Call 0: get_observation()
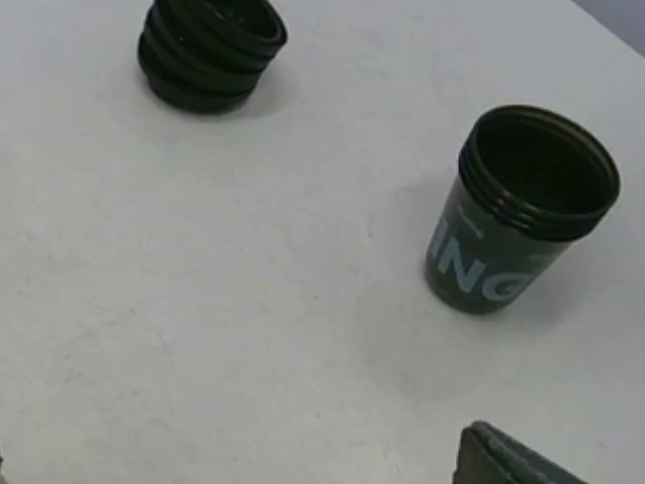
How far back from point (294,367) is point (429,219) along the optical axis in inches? Roughly 4.4 inches.
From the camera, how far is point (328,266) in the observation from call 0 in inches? Roughly 21.7 inches.
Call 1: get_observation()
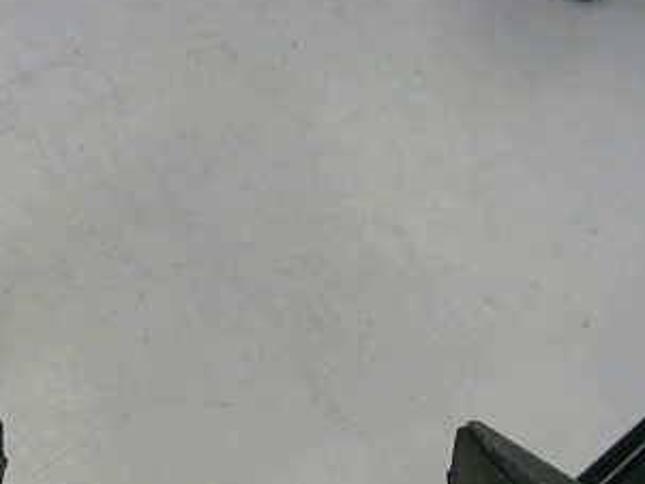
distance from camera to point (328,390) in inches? Roughly 15.7 inches.
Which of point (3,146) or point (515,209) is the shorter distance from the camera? Point (3,146).
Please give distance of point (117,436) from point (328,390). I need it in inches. Roughly 4.0 inches.
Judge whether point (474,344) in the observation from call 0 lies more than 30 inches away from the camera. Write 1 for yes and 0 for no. 0
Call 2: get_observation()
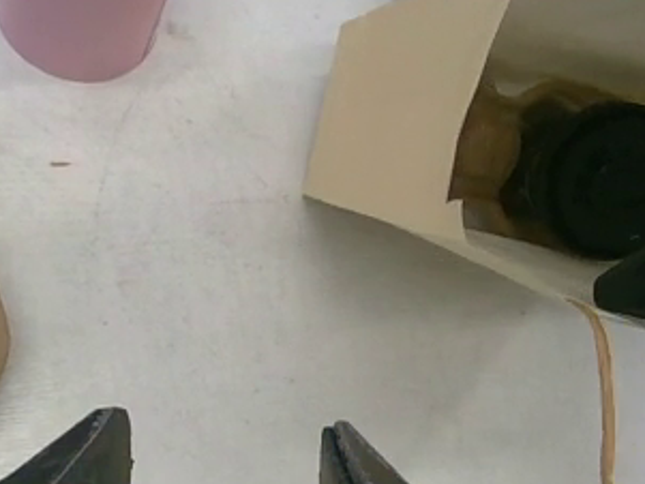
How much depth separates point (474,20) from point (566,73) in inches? Roughly 6.2 inches.
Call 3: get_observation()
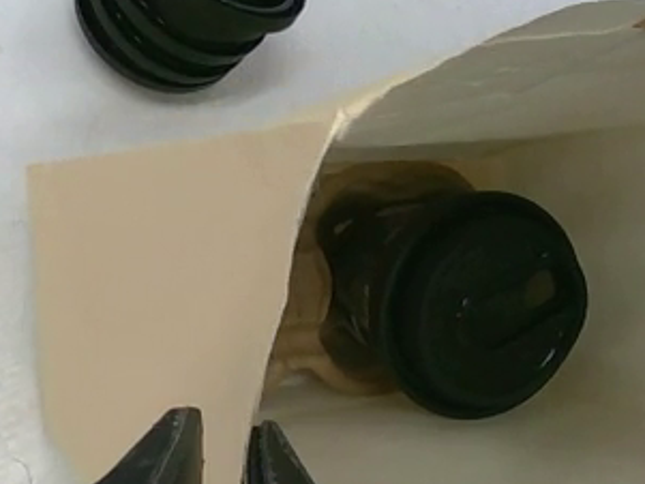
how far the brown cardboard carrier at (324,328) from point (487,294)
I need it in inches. Roughly 2.8 inches.
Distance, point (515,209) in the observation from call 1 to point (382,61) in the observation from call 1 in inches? Roughly 4.3 inches.
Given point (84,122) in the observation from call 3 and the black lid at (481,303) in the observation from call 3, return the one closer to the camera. The black lid at (481,303) in the observation from call 3.
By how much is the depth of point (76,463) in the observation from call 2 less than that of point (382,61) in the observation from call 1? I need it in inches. 14.8 inches.
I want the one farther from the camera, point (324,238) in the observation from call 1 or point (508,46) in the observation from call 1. Point (508,46) in the observation from call 1.
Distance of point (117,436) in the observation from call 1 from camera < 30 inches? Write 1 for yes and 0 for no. 1
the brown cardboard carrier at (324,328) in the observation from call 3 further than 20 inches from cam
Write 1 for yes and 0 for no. 0
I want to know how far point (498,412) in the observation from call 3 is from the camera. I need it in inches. Roughly 12.4 inches.
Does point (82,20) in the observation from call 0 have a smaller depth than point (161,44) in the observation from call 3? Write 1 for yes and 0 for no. 0
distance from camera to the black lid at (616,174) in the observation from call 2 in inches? Roughly 20.0 inches.
